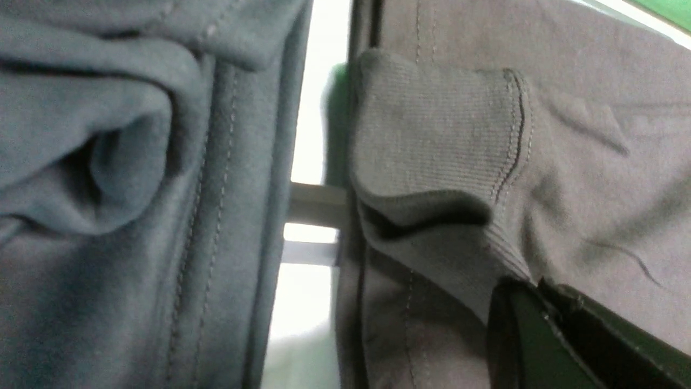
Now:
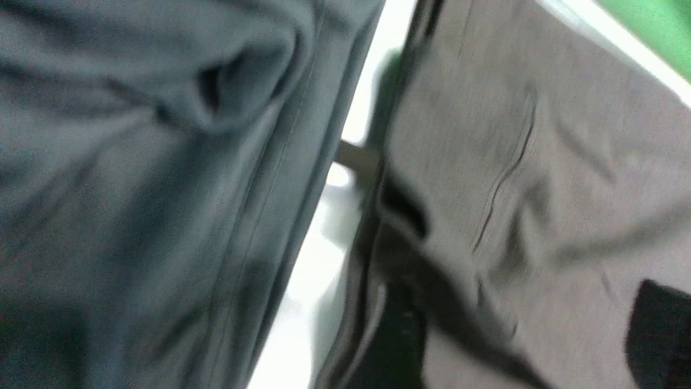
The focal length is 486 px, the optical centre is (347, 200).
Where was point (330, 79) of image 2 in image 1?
[259, 116]
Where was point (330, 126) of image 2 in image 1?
[273, 175]
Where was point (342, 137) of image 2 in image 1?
[293, 182]
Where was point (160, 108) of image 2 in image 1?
[22, 218]
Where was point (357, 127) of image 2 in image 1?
[309, 166]
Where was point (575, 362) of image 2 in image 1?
hidden
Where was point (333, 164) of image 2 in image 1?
[288, 219]
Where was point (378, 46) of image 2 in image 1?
[314, 61]
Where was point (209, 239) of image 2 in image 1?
[132, 373]
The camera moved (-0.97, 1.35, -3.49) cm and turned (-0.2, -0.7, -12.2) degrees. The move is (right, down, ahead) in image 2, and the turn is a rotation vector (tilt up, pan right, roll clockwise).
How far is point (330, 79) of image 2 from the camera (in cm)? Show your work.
Same point in image 1: (259, 116)
Lens distortion: small
With the camera's turn undone = (259, 116) rotated by (0.2, 0.7, 12.2) degrees = (285, 98)
Disparity in x = 285 - 330 = -45 px
Pixels from centre = 285 - 347 = -62 px
Depth = (focal length × move right - pixels from centre × move ahead) / disparity = (486 × (-0.97) - (-62) × (-3.49)) / (-45) = (-471.42 - 216.38) / (-45) = -687.8 / (-45) = 15.3 cm
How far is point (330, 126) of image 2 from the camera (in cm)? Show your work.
Same point in image 1: (273, 175)
Lens distortion: small
With the camera's turn undone = (273, 175) rotated by (0.2, 0.7, 12.2) degrees = (286, 159)
Disparity in x = 286 - 330 = -44 px
Pixels from centre = 286 - 347 = -61 px
Depth = (focal length × move right - pixels from centre × move ahead) / disparity = (486 × (-0.97) - (-61) × (-3.49)) / (-44) = (-471.42 - 212.89) / (-44) = -684.31 / (-44) = 15.6 cm
